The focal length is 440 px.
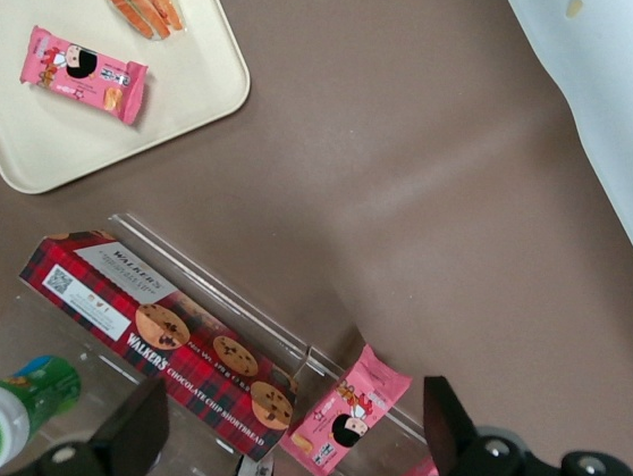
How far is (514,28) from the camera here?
42.9 cm

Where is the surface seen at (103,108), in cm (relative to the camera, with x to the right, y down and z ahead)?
(-19.7, -12.0, 40.6)

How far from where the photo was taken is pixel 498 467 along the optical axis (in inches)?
3.50

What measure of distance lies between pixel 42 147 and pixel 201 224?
17.8cm

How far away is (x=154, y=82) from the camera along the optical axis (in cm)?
43.7

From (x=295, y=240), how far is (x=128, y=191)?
176 mm

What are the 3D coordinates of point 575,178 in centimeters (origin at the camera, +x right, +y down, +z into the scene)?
(26.5, -6.0, 43.6)

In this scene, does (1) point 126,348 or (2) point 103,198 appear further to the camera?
(2) point 103,198

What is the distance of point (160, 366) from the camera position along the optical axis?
1.116 ft

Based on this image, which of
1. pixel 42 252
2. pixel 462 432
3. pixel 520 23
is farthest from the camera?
pixel 520 23

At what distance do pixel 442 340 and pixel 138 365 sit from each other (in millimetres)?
289

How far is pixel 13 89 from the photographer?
17.34 inches

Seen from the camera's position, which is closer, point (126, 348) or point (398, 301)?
point (126, 348)

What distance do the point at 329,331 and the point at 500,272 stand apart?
7.32 inches

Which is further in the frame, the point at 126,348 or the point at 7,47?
the point at 7,47

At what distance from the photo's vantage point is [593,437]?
0.452 metres

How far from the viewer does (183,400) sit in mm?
342

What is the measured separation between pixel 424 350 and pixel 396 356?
0.098 feet

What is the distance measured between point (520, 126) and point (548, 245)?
0.411 ft

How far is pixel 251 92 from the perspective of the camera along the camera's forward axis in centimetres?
43.7

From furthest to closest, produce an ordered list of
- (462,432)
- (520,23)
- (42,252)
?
(520,23) → (42,252) → (462,432)

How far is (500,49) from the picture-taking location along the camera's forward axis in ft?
1.412

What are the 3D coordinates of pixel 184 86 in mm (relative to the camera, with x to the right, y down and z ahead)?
(-132, -151, 436)
